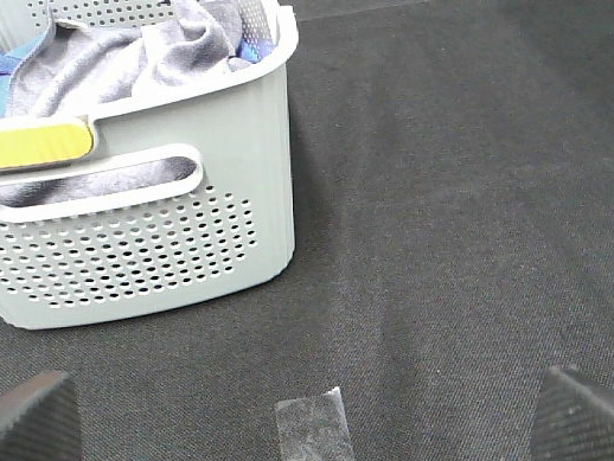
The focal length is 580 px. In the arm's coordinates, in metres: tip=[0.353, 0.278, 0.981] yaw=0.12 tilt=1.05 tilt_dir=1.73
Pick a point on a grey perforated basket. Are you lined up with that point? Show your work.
Grey perforated basket: pixel (132, 249)
Where the gripper would land if it went straight down: below the image
Error right in the image: about -0.123 m
Error up in the image: about 0.199 m
Image right, in the arm's axes = (cos(yaw), sin(yaw)) = (cos(0.12), sin(0.12)) = (0.993, 0.120)
Image up, in the arm's axes = (-sin(yaw), cos(yaw)) = (-0.120, 0.993)
Move = error right * image right + error up * image up = -0.123 * (0.993, 0.120) + 0.199 * (-0.120, 0.993) = (-0.146, 0.183) m
Target = tip + move = (0.353, 0.278) + (-0.146, 0.183) = (0.207, 0.461) m
Length of the move = sqrt((-0.146)^2 + 0.183^2) = 0.234 m
Lined up (within 0.02 m)? 0.234 >= 0.02, so no
